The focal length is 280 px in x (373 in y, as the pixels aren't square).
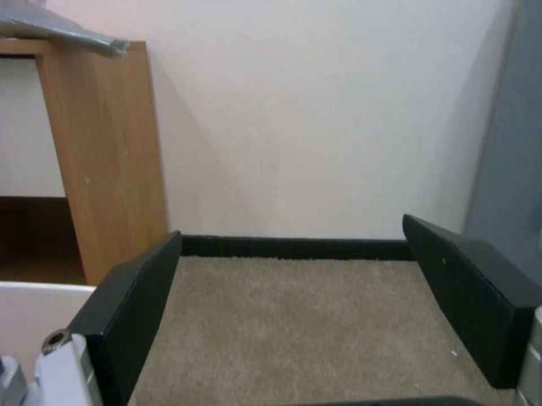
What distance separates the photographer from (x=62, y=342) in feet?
0.23

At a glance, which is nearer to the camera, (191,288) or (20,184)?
(20,184)

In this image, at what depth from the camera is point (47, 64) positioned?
35.6cm

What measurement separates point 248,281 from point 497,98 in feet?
2.32

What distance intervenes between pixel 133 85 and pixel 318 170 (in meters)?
0.46

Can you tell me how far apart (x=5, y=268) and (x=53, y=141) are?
1.556 feet

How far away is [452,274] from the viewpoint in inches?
3.63

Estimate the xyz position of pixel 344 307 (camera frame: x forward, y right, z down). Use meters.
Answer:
(0.675, 0.180, 0.191)

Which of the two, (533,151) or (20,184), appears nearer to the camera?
(20,184)

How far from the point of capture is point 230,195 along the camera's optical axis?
76.3 centimetres

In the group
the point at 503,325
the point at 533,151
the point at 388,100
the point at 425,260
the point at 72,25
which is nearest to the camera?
the point at 503,325

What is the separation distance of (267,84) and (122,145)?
343 mm

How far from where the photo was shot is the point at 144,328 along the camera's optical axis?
0.300ft

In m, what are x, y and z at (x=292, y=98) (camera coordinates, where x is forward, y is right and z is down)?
(0.680, 0.052, -0.197)

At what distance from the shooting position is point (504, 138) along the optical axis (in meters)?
0.61

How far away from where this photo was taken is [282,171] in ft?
2.42

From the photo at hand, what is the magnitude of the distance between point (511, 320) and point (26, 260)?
3.052 feet

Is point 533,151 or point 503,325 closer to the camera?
point 503,325

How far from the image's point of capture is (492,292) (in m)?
0.08

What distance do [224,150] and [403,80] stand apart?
1.524ft

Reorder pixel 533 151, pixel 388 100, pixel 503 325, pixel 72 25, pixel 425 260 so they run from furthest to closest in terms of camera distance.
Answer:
pixel 388 100
pixel 533 151
pixel 72 25
pixel 425 260
pixel 503 325

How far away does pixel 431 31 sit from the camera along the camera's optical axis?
0.63m

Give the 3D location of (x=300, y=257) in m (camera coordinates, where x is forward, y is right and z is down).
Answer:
(0.807, 0.085, 0.118)
